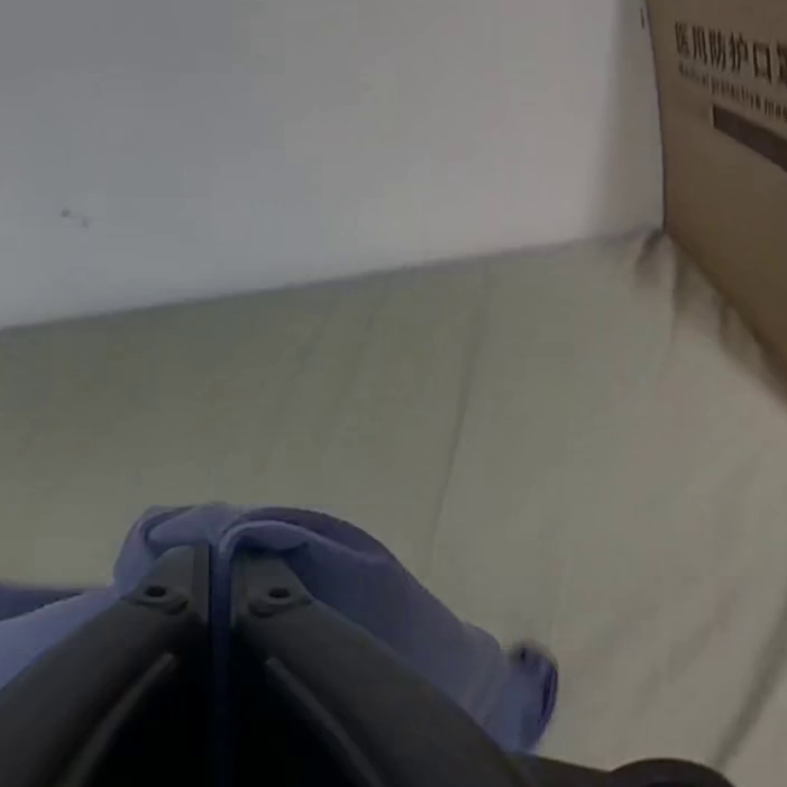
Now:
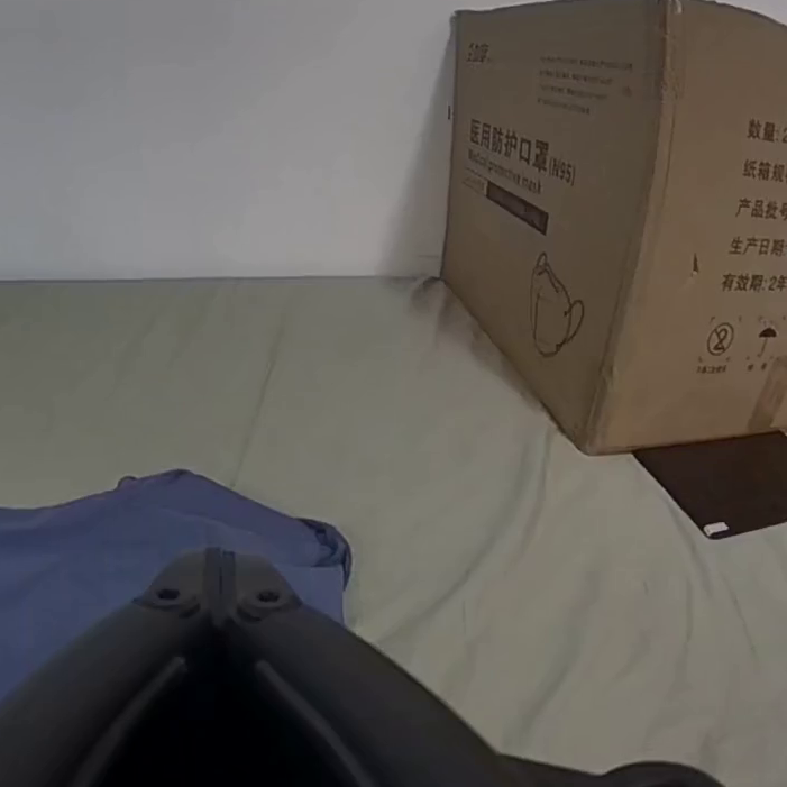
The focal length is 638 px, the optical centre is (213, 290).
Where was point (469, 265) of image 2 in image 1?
[703, 217]
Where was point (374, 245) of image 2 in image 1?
[576, 202]
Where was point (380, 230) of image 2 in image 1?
[580, 182]
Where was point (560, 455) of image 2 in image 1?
out of view
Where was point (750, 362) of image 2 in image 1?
out of view
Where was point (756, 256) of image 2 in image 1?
out of view
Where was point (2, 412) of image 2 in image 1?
[125, 507]
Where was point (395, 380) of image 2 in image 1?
[630, 409]
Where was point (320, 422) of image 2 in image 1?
[532, 497]
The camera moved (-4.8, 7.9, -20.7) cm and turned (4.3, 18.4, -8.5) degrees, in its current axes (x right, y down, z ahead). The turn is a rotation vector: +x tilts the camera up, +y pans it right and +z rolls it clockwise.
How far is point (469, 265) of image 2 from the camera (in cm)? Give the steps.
Same point in image 1: (703, 217)
Lens distortion: too large to triangulate
Depth ≈ 102.4 cm
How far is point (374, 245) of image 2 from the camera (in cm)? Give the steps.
Same point in image 1: (576, 202)
Lens distortion: too large to triangulate
Depth ≈ 118.3 cm
